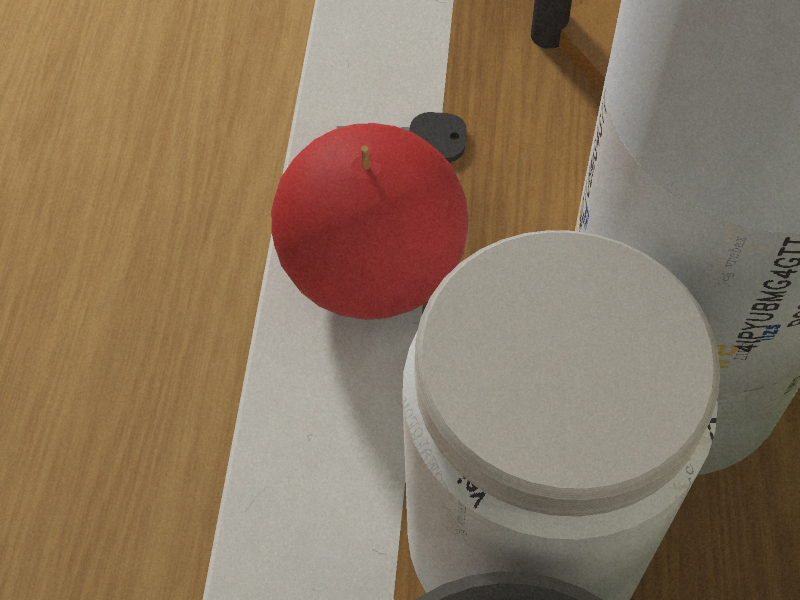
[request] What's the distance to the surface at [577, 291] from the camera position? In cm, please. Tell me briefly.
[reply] It's about 29.1 cm away.
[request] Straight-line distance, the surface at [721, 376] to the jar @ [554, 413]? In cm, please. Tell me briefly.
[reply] Close to 9.1 cm.
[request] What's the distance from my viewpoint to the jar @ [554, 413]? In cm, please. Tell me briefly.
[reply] The camera is 27.4 cm from the jar @ [554, 413].
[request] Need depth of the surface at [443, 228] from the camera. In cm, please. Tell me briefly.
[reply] Somewhere near 40.3 cm.
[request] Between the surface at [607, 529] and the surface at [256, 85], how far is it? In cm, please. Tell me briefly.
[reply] They're about 113.6 cm apart.
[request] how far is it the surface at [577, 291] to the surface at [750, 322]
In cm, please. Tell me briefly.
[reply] My estimate is 5.7 cm.
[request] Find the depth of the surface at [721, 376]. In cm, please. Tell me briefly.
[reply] 34.3 cm, roughly.
